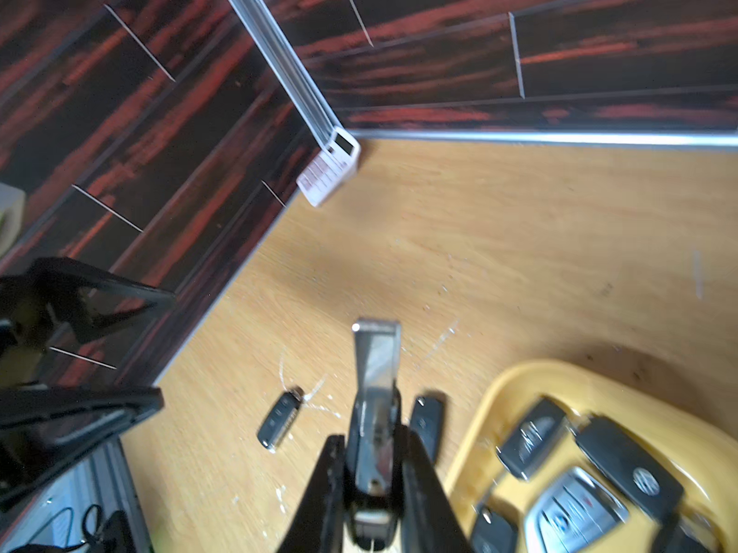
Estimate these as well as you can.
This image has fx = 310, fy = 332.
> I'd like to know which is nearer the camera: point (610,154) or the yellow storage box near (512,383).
The yellow storage box near (512,383).
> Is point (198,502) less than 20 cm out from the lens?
No.
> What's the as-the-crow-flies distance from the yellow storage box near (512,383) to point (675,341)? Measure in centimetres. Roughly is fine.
About 15 cm.
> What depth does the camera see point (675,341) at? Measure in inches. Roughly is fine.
About 11 in.
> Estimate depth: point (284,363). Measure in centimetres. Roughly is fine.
About 46 cm.
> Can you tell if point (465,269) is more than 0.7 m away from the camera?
No.
